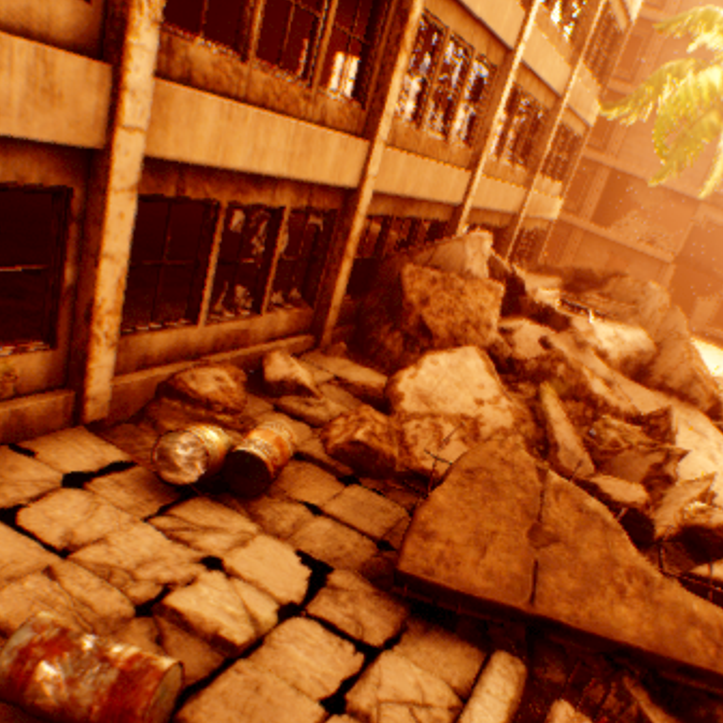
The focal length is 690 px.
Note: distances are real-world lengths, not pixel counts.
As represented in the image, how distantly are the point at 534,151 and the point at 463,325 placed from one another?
949cm

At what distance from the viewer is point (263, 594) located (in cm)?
585

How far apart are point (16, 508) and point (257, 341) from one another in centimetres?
498

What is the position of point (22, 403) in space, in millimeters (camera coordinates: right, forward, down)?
(-3245, 7084, 489)

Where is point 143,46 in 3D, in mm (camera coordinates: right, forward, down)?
(-1829, 6803, -2612)

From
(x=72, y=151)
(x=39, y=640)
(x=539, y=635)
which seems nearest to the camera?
(x=39, y=640)

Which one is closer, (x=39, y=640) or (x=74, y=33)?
(x=39, y=640)

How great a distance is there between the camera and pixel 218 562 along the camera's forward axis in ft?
19.9

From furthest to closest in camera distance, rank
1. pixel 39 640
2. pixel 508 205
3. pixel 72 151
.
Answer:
pixel 508 205
pixel 72 151
pixel 39 640

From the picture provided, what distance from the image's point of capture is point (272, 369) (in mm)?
10014

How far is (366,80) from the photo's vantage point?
1076 cm

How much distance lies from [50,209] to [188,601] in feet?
35.9

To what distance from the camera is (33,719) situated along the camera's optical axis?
4.07 m

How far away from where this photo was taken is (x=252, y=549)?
6426 millimetres

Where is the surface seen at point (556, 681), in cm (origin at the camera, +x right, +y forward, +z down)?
(182, 585, 298)

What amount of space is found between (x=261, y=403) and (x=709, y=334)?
103ft

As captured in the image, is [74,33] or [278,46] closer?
[74,33]

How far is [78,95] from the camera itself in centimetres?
649

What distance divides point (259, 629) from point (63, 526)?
6.40 ft

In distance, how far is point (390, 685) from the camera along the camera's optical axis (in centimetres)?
504

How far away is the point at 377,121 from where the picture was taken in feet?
36.2

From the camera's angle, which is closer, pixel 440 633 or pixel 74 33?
pixel 440 633

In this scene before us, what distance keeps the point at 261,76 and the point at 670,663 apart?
7.65 metres
